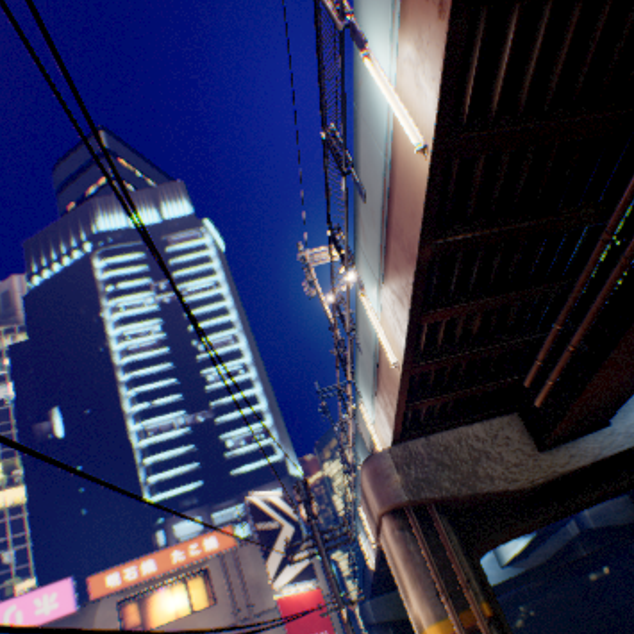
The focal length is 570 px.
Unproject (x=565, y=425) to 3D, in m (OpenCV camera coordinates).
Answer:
(5.93, 2.61, 12.69)

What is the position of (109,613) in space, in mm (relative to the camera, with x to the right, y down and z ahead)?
(-8196, 12038, 23347)

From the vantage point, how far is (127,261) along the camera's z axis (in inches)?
2807

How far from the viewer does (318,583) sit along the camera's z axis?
25356 millimetres

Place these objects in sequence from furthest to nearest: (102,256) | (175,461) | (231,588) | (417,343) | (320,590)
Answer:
(102,256), (175,461), (320,590), (231,588), (417,343)

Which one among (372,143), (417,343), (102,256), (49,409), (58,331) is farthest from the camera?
(102,256)

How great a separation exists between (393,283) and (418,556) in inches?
276

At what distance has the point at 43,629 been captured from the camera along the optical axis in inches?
111

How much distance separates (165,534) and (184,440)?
923 centimetres

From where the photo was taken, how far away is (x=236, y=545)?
24.3 metres

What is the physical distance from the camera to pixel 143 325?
216 ft

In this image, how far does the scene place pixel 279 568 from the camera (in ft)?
80.4

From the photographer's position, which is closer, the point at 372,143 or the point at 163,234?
the point at 372,143

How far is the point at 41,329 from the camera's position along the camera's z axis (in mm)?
66390

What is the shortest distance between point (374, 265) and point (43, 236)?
7137 centimetres

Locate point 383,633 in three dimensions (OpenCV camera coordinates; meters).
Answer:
(4.21, 20.34, 34.33)

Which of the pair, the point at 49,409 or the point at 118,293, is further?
the point at 118,293

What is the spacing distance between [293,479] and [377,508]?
139ft

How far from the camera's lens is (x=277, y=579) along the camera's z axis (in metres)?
24.1

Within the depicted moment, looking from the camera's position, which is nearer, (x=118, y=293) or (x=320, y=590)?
(x=320, y=590)

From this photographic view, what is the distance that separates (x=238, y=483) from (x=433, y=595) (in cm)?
4468

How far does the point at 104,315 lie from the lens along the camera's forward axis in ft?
220

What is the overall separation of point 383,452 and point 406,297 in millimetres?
5845
